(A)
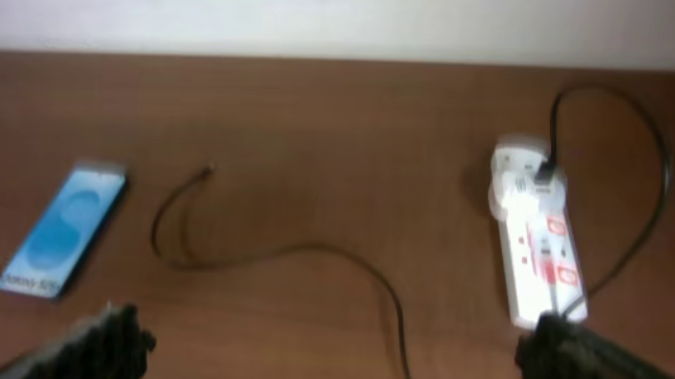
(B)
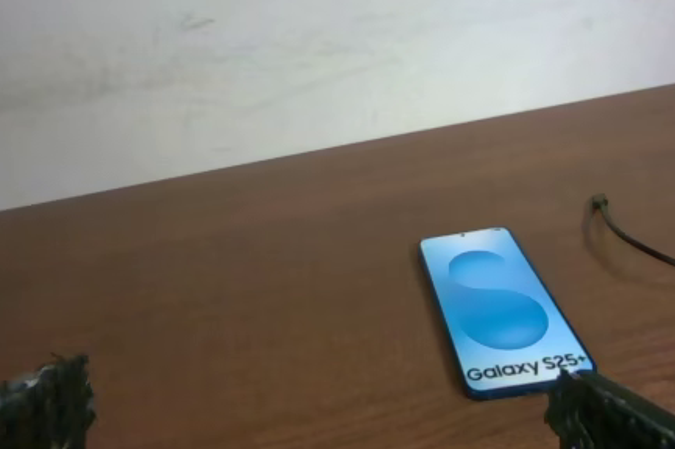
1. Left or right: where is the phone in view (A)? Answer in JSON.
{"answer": "left"}
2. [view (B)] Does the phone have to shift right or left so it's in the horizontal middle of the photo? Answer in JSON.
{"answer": "left"}
